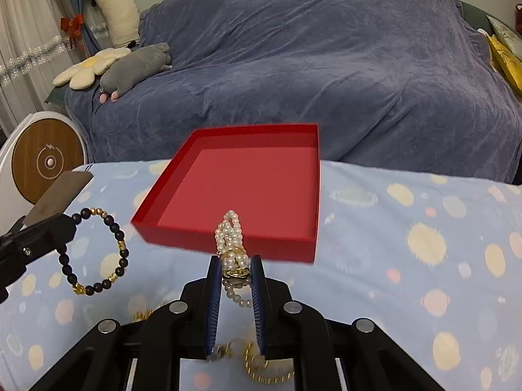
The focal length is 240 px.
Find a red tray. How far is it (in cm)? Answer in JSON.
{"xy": [261, 172], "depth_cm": 39.1}
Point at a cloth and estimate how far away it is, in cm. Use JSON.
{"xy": [432, 257], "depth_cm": 21.3}
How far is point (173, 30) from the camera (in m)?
1.16
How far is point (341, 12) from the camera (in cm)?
75.2
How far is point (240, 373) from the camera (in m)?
0.19
